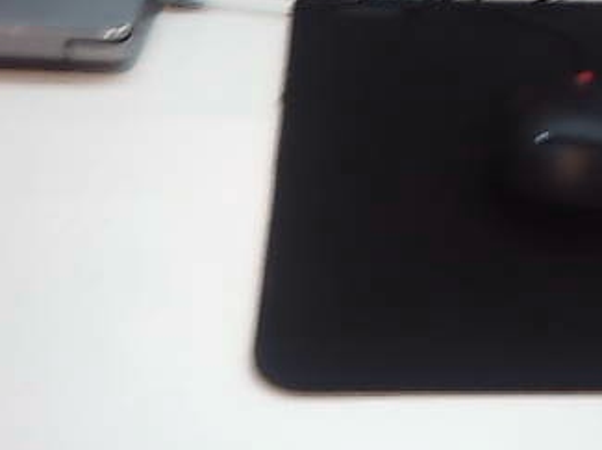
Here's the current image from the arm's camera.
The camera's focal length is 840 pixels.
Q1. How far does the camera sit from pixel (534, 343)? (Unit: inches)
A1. 10.4

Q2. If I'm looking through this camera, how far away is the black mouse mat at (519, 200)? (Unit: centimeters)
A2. 31.9

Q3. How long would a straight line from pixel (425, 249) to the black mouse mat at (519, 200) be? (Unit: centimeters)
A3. 4.6

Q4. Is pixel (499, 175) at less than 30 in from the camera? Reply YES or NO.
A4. YES

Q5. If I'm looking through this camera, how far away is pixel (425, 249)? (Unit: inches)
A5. 11.9

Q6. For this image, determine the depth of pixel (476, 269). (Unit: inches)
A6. 11.5

